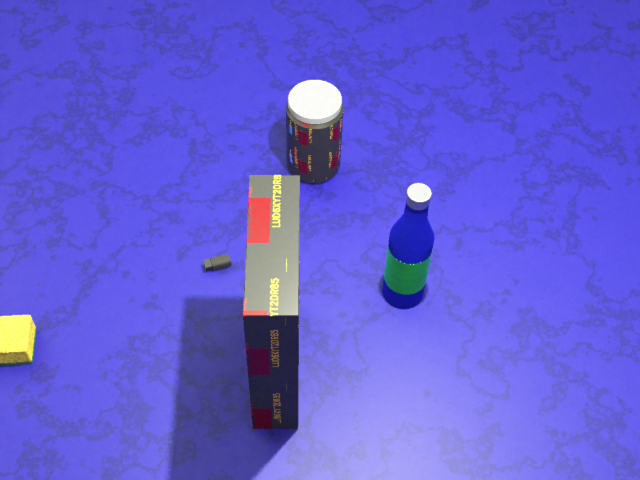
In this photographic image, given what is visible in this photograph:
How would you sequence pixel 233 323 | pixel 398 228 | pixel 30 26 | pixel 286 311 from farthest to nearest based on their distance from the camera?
pixel 30 26 → pixel 233 323 → pixel 398 228 → pixel 286 311

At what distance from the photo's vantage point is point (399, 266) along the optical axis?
129.7 cm

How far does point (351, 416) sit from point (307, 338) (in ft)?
0.433

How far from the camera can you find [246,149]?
5.081 feet

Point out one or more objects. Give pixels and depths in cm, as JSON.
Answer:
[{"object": "plug", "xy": [217, 262], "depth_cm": 140.0}, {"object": "bottle", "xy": [409, 251], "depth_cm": 126.5}]

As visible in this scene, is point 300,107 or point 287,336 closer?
point 287,336

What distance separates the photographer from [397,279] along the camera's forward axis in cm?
132.3

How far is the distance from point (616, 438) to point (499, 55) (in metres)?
0.720

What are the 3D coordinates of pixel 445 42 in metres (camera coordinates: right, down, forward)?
(0.221, -0.348, 1.702)

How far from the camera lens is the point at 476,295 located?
1.396 m

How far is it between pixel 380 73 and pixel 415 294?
47.2cm

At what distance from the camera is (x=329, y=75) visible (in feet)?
5.411

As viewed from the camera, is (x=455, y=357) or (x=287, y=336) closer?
(x=287, y=336)

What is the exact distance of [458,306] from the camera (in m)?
1.385

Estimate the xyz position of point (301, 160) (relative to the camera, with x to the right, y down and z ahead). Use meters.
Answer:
(-0.028, -0.121, 1.466)

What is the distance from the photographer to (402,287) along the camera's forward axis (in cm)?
133.4

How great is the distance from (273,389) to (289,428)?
114 millimetres

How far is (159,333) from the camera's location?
134.9 centimetres
